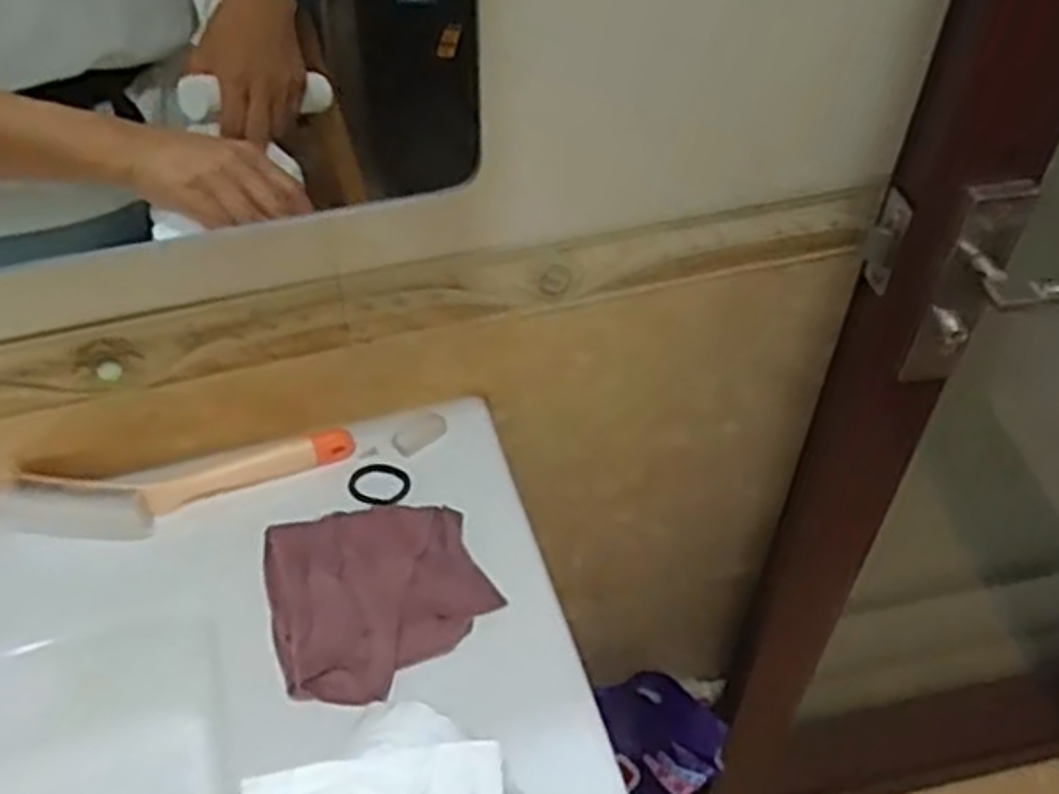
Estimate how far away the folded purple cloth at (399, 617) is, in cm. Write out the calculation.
Endpoints: (267, 601), (507, 601)
Actual size ≈ 15.6 cm
Apparent size = 507 − 267 = 240 px
Focal length ≈ 1030 px
Distance = focal length × actual size ÷ apparent size = 1030 × 15.6 ÷ 240 = 67.0 cm
